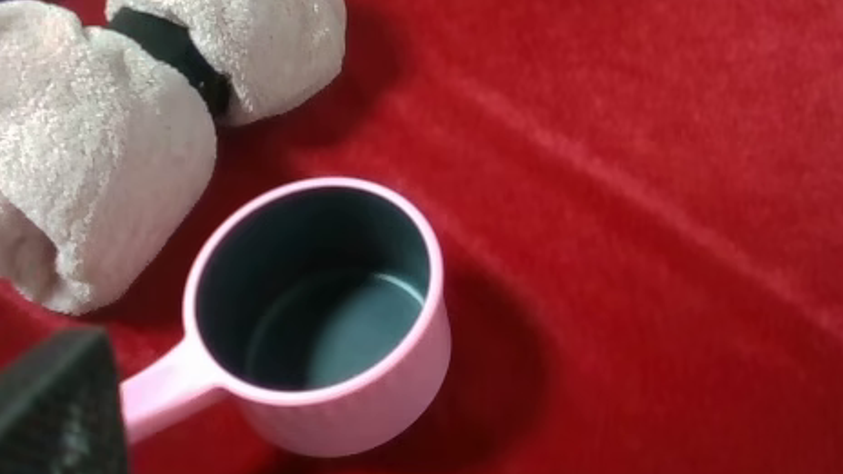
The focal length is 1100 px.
For the cup, the width is 8.6 centimetres.
